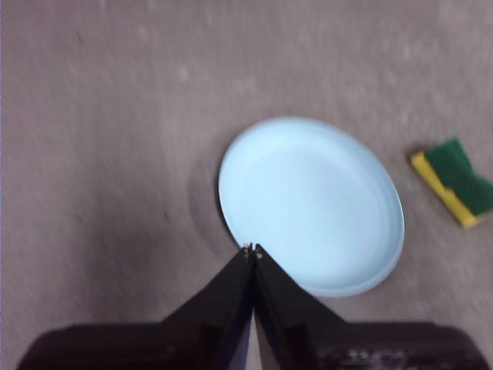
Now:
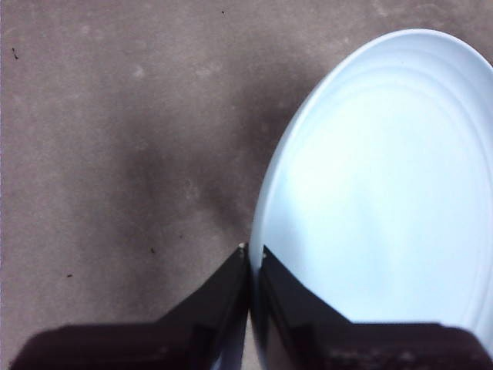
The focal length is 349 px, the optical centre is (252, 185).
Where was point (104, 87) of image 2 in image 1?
[149, 75]
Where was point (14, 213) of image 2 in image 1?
[40, 155]
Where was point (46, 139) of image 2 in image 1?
[87, 102]
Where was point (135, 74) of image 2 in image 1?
[178, 71]
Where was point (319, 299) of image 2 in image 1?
on the gripper
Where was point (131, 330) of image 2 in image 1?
on the gripper
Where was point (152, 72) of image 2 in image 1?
[193, 73]
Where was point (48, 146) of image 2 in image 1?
[88, 108]
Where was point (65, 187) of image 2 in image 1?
[95, 144]
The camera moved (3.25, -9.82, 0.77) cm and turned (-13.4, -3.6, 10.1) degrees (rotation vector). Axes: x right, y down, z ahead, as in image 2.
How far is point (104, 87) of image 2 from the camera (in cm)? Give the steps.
Match in image 1: (149, 75)
Lens distortion: small
Without the rotation = (149, 75) rotated by (13.4, 3.6, -10.1) degrees = (137, 1)
Disparity in y = 1 − 87 = -86 px
Pixels from centre = 1 − 185 = -184 px
Depth = (focal length × move down − pixels from centre × move ahead) / disparity = (349 × (-9.82) − (-184) × 0.77) / (-86) = (-3427.18 − (-141.68)) / (-86) = -3285.5 / (-86) = 38.2 cm
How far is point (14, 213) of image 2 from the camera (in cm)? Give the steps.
Match in image 1: (40, 155)
Lens distortion: small
Without the rotation = (40, 155) rotated by (13.4, 3.6, -10.1) degrees = (53, 109)
Disparity in y = 109 − 213 = -104 px
Pixels from centre = 109 − 185 = -76 px
Depth = (focal length × move down − pixels from centre × move ahead) / disparity = (349 × (-9.82) − (-76) × 0.77) / (-104) = (-3427.18 − (-58.52)) / (-104) = -3368.66 / (-104) = 32.4 cm
